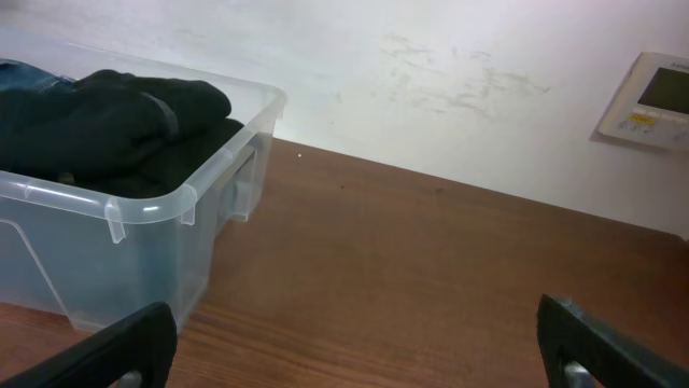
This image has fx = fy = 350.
Query: How far away from the viewer does the small display located at (x=651, y=102) sit?
Result: 50.7cm
